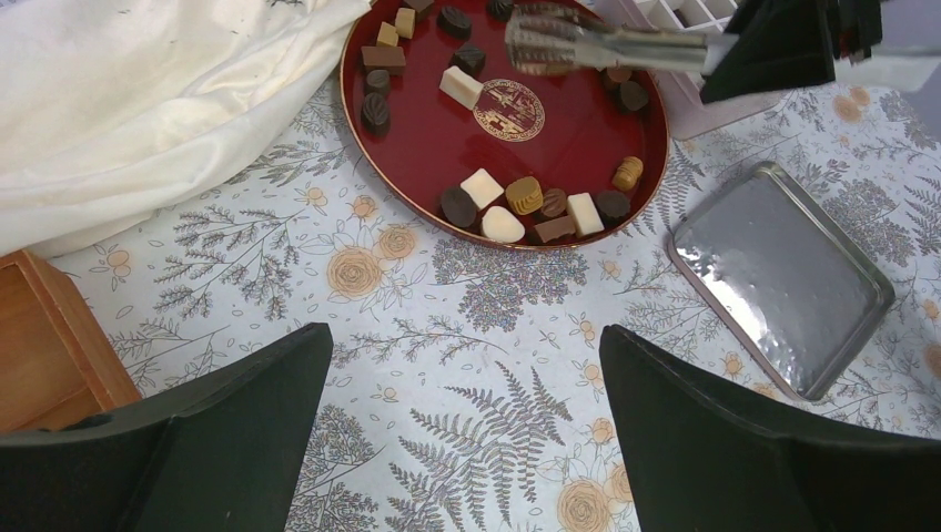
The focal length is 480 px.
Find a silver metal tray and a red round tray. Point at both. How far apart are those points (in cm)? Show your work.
Silver metal tray: pixel (792, 285), depth ≈ 44.5 cm
Red round tray: pixel (573, 139), depth ≈ 44.5 cm
Gap in the image plane ≈ 24.9 cm
Depth gap = 44.5 − 44.5 = 0.0 cm
Straight-line distance = √(gap in the image plane² + depth gap²) = √(24.9² + 0.0²) = 24.9 cm
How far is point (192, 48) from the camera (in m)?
0.352
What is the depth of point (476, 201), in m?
0.379
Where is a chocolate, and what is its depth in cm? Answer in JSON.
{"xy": [452, 28], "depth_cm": 45.1}
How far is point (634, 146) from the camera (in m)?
0.459
